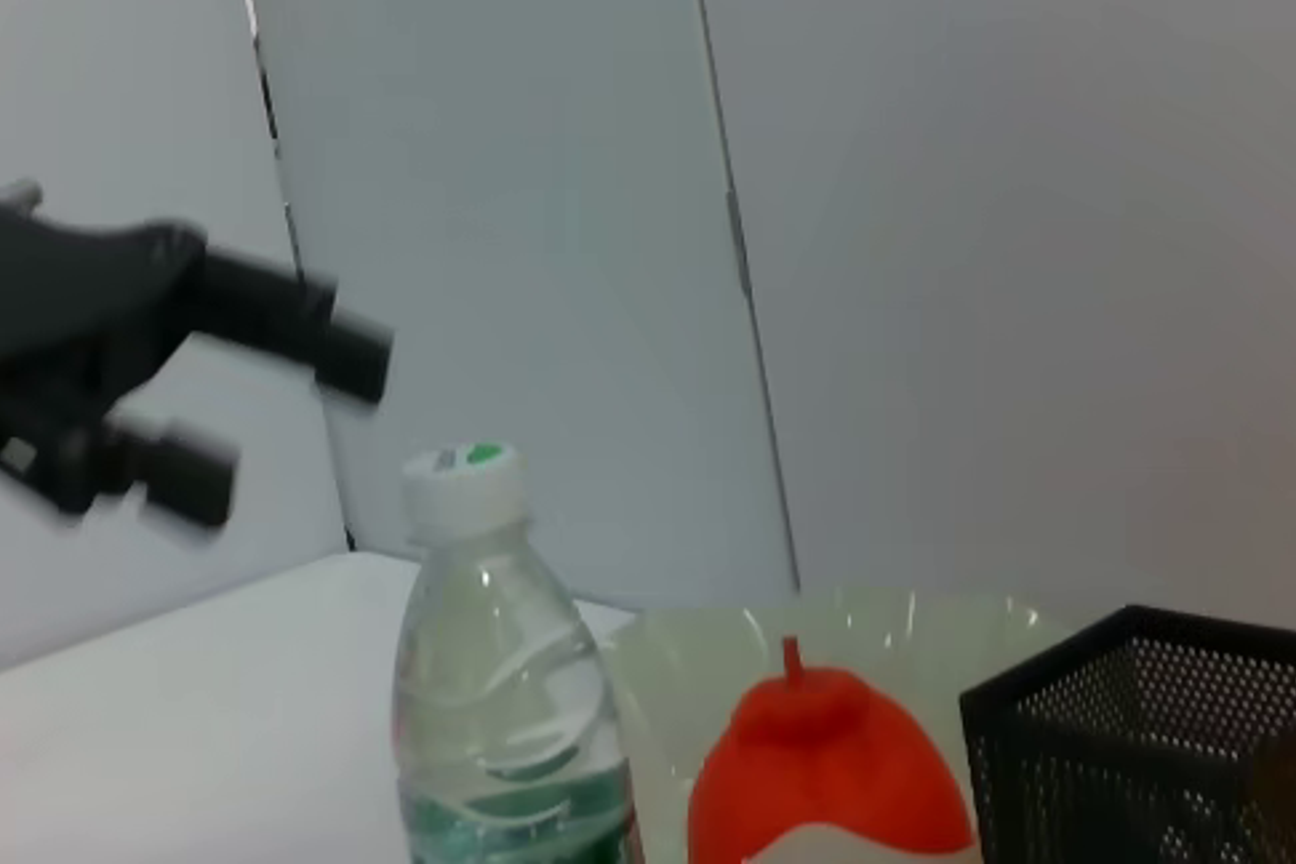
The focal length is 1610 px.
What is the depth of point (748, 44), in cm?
68.0
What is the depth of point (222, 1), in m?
0.993
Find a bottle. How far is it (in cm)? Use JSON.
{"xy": [513, 772], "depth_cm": 39.6}
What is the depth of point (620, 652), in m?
0.621
